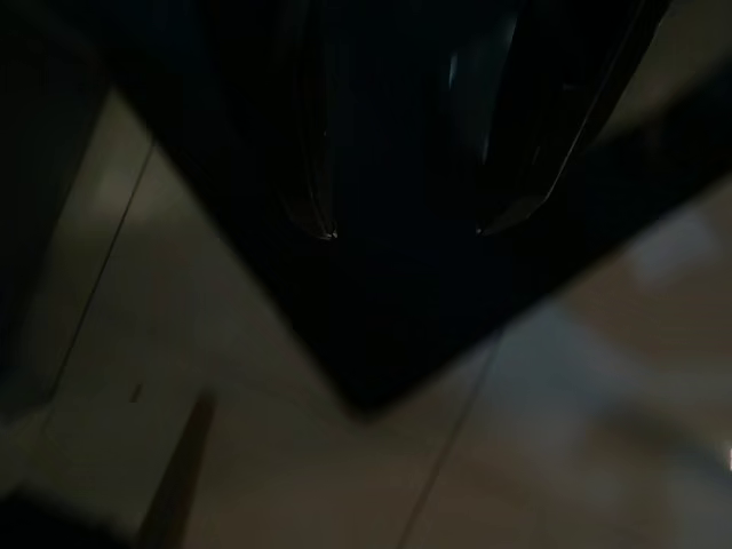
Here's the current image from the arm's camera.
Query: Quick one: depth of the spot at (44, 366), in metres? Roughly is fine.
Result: 0.83 m
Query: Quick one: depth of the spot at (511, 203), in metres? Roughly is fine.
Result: 0.09 m
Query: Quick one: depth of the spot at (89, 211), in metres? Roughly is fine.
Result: 0.81 m
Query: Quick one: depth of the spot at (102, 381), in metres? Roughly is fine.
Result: 0.81 m
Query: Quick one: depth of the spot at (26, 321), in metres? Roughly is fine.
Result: 0.83 m
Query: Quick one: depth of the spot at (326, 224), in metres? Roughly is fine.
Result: 0.10 m
